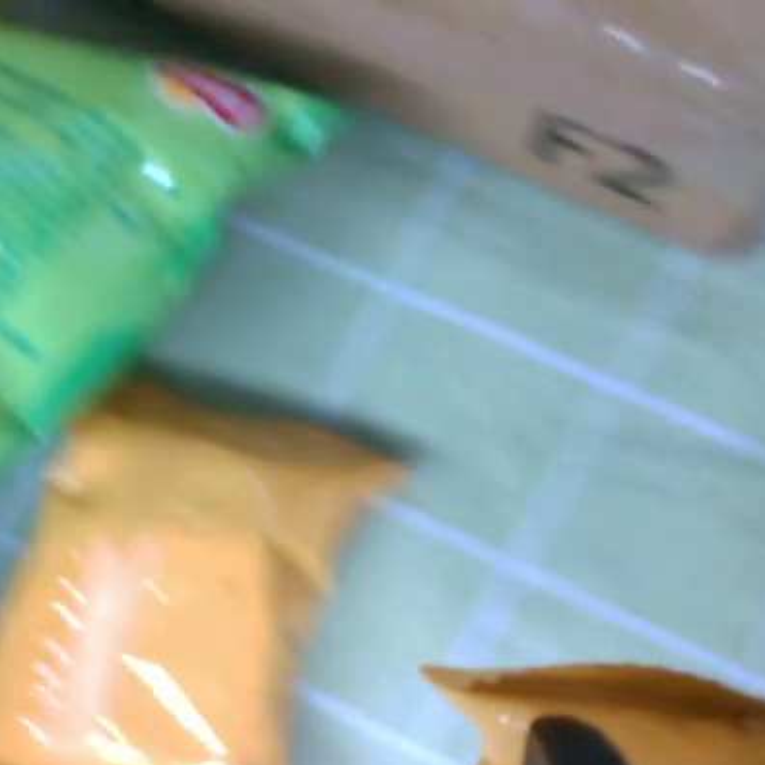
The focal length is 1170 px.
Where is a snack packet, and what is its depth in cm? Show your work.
Pixel: (123, 699)
Edges: (16, 576), (298, 663)
Size in pixels = √((298 − 16)² + (663 − 576)²) = 295 px
Actual size ≈ 5.6 cm
Depth = focal length × actual size / size in pixels = 1170 × 5.6 / 295 = 22.2 cm
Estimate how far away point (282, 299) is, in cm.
24.5
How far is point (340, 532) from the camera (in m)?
0.24
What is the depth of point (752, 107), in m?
0.17
